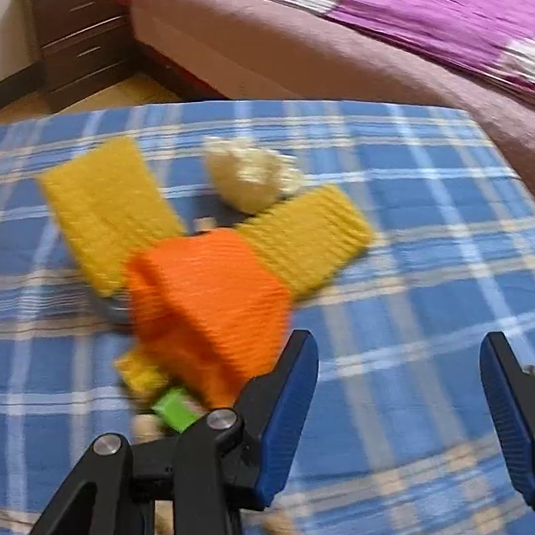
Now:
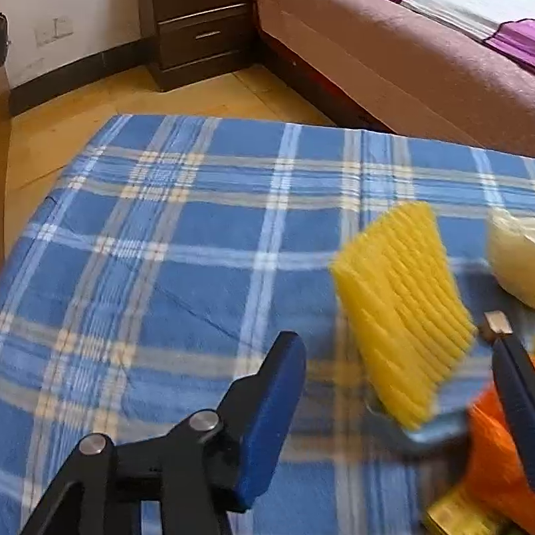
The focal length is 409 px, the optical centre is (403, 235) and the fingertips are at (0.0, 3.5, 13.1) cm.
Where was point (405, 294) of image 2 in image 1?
[104, 201]
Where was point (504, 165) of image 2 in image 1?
[264, 109]
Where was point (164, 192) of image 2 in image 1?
[5, 177]
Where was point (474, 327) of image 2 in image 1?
[185, 230]
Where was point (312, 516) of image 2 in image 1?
[51, 376]
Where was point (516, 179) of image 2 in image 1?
[271, 118]
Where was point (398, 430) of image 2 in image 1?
[105, 304]
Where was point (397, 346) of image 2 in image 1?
[93, 237]
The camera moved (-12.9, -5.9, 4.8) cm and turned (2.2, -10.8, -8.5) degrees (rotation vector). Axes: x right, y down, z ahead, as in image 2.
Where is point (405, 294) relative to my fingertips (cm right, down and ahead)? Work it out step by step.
Same point in image 1: (104, 201)
Lens distortion: too large to triangulate
Depth by eye ≈ 16.0 cm
Right of the camera = (x − centre x) × depth / focal length = (405 − 403) × 16.0 / 409 = 0.1 cm
Down from the camera = (y − centre y) × depth / focal length = (294 − 235) × 16.0 / 409 = 2.3 cm
From the fingertips = (right, down, depth) − fingertips = (0.1, 2.3, 16.0) − (0.0, 3.5, 13.1) = (0.1, -1.2, 2.9) cm
Would closing now pinch that exact spot? no
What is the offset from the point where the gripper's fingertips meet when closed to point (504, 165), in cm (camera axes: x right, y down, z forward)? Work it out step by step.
Same point in image 1: (264, 109)
Lens distortion: too large to triangulate
Depth by eye ≈ 33.3 cm
Right of the camera ≈ 8.5 cm
Down from the camera ≈ -5.9 cm
From the fingertips = (right, down, depth) − fingertips = (8.5, -5.9, 33.3) − (0.0, 3.5, 13.1) = (8.5, -9.4, 20.2) cm
Would closing now pinch that exact spot? no
